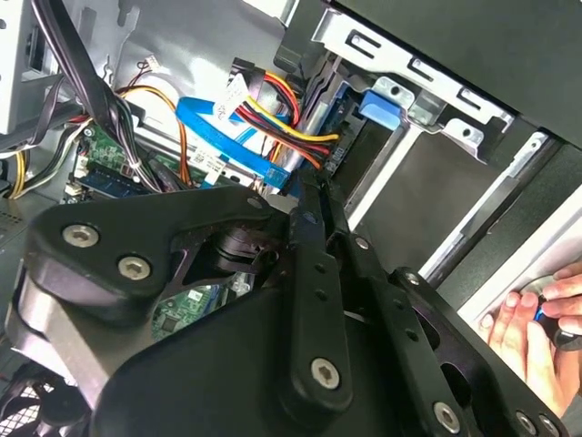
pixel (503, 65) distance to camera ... 12 centimetres
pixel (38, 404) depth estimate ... 32 centimetres
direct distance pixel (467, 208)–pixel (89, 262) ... 16 centimetres
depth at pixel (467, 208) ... 17 centimetres
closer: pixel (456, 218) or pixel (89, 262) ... pixel (89, 262)
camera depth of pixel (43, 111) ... 22 centimetres
